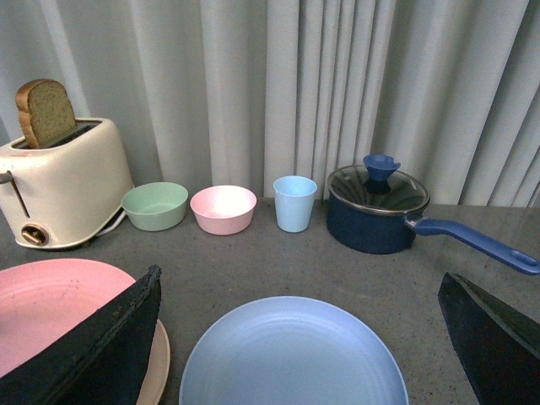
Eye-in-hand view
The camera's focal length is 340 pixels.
the plate @ (282, 350) approach depth from fingertips: 176 mm
